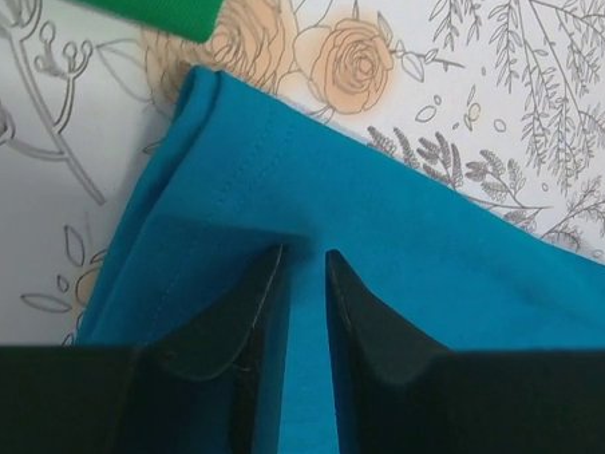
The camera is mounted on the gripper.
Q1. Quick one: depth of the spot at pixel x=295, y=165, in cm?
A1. 13.9

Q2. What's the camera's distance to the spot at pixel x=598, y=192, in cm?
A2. 24.6

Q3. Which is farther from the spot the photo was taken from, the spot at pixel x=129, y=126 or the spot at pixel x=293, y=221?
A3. spot at pixel x=293, y=221

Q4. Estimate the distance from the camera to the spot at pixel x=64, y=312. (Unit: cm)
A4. 12.5

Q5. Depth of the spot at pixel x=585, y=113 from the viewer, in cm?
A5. 21.8

